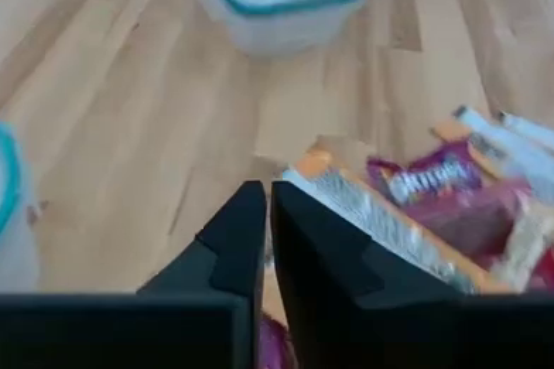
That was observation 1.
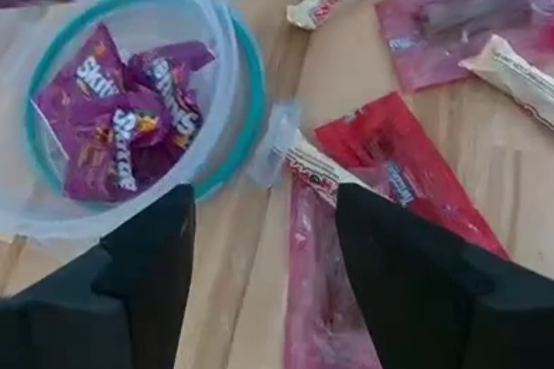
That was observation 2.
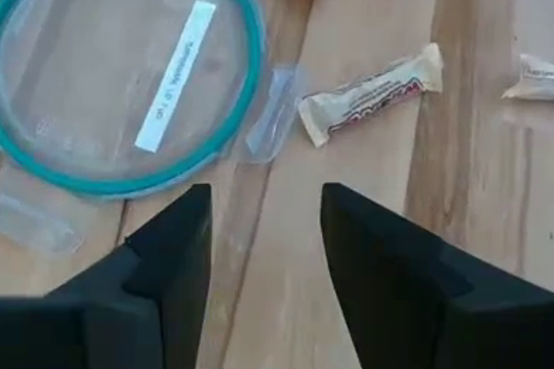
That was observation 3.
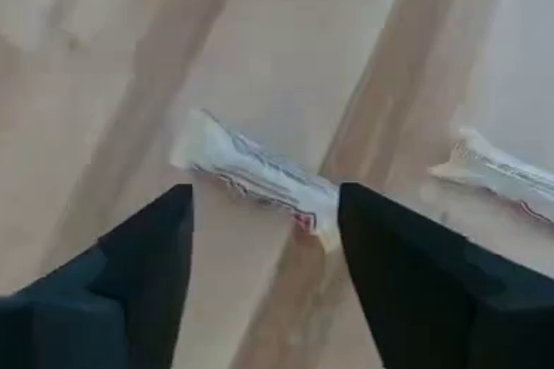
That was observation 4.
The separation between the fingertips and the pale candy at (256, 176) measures 9 cm.
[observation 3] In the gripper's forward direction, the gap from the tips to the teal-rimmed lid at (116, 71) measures 18 cm.
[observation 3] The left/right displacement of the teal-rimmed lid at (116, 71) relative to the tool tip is 8 cm to the left.
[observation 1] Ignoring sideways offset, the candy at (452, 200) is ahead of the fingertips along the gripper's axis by 17 cm.
